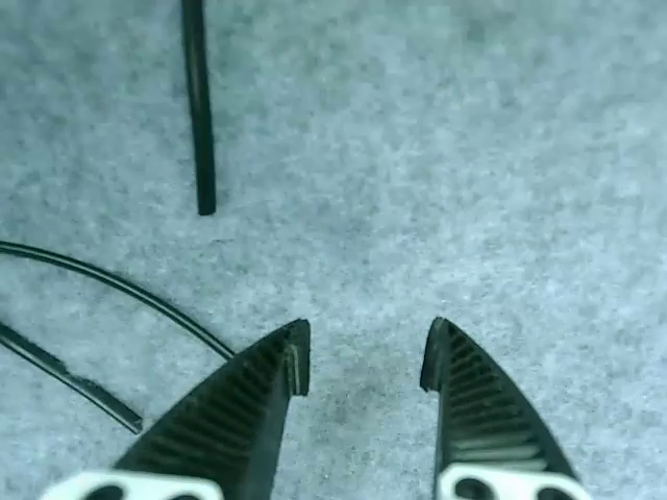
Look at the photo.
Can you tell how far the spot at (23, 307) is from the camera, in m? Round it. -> 0.15 m
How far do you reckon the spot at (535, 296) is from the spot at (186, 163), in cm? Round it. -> 12 cm
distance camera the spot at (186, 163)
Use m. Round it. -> 0.14 m
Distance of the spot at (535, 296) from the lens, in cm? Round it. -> 15 cm
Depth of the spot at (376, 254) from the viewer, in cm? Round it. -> 15 cm
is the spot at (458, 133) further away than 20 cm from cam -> No
